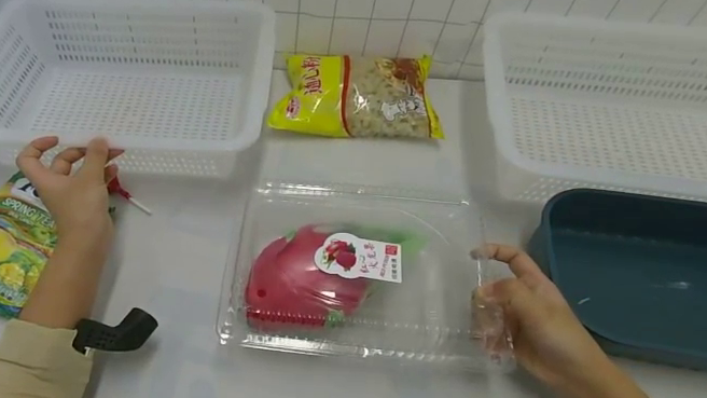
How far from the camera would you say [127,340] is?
15.49 inches

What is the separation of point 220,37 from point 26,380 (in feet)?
1.595

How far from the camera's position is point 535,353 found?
437mm

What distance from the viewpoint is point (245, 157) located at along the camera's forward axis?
58.5 cm

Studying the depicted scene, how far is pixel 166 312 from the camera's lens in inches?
18.47

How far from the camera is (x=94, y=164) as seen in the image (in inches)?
16.62

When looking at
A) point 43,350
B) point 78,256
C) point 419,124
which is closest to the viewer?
point 43,350

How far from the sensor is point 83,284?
398mm

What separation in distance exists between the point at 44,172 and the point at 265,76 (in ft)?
0.863

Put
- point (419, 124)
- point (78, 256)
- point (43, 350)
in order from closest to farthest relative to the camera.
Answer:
point (43, 350) → point (78, 256) → point (419, 124)

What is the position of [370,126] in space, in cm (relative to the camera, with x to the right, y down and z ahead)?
(1.9, -9.5, 61.9)

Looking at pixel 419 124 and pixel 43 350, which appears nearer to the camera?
pixel 43 350

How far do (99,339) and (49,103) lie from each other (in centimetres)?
37.6

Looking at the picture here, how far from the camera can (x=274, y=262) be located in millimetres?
425

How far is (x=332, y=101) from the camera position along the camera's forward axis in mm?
610

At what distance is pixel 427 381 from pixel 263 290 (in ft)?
0.574

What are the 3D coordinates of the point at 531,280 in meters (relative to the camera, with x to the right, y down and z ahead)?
(0.141, 0.072, 0.461)

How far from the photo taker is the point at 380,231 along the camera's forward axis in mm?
491

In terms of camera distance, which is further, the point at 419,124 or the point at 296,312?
the point at 419,124

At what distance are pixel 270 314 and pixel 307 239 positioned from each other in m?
0.074

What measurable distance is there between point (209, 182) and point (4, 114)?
0.888 feet

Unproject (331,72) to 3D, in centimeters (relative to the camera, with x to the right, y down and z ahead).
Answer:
(-2.6, -16.8, 62.1)
